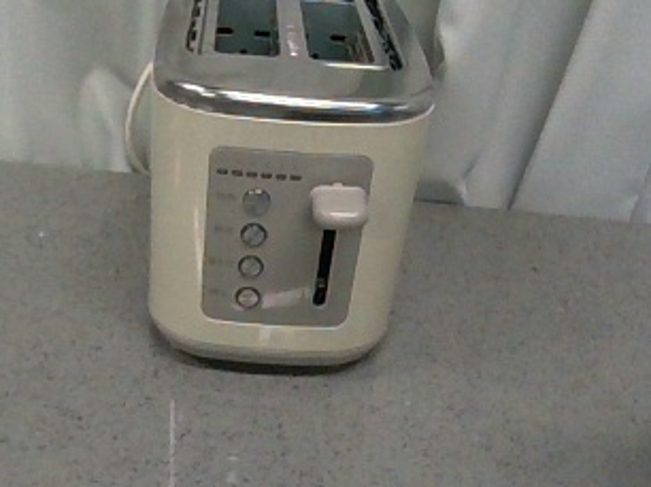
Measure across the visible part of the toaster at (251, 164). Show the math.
Actual size ≈ 14.1 cm
Edge pixels: (151, 158), (417, 176)
Size in pixels = sqrt((417 - 151)^2 + (176 - 158)^2) = 267 px
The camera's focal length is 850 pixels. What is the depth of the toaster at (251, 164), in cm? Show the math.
Depth = focal length * actual size / size in pixels = 850 * 14.1 / 267 = 44.9 cm
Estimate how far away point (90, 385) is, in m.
0.505
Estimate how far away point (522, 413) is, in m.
0.507
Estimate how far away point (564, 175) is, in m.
0.694
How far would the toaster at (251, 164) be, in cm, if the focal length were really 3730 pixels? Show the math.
Depth = focal length * actual size / size in pixels = 3730 * 14.1 / 267 = 197.0 cm
